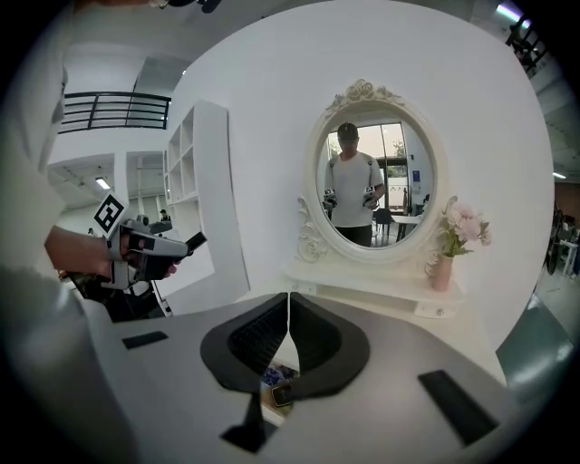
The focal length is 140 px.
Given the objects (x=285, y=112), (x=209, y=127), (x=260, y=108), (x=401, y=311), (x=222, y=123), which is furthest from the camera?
(x=222, y=123)

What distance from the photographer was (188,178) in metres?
0.87

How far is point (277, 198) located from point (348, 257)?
1.475 feet

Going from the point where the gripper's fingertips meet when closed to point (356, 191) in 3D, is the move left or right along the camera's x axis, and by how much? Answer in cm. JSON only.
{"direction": "right", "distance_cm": 26.8}

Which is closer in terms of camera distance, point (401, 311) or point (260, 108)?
point (401, 311)

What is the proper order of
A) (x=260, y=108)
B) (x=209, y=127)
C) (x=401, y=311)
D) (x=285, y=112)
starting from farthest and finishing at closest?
(x=209, y=127)
(x=260, y=108)
(x=285, y=112)
(x=401, y=311)

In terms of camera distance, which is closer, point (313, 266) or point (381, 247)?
point (381, 247)

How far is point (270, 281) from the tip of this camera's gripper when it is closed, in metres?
0.64

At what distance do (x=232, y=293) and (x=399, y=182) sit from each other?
1184 mm

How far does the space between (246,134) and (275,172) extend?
349mm

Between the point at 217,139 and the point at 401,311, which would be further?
the point at 217,139

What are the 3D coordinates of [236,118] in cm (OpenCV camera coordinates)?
(-37.6, -75.6, 75.4)

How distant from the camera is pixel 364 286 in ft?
1.44

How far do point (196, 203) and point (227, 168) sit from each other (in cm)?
73.4

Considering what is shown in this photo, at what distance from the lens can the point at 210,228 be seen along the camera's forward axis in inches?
31.05

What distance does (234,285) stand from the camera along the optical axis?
3.104 feet

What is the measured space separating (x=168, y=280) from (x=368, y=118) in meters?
1.39

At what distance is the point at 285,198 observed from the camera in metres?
0.68

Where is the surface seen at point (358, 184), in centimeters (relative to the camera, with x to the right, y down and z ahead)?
(26.6, -17.5, 49.6)

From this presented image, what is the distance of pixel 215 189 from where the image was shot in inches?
31.50

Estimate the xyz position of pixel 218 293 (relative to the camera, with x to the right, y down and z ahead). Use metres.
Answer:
(-0.497, 0.445, 0.834)

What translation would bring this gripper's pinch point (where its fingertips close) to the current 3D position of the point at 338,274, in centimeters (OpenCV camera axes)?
(20.6, 13.8, 43.7)

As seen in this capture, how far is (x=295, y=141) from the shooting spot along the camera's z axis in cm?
57.2

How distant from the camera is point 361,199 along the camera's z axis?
1.658ft

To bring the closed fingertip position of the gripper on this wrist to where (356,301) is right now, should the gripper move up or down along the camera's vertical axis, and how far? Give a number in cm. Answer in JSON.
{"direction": "down", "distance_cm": 24.4}

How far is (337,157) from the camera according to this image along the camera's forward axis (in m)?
0.50

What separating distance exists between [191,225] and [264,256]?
979 mm
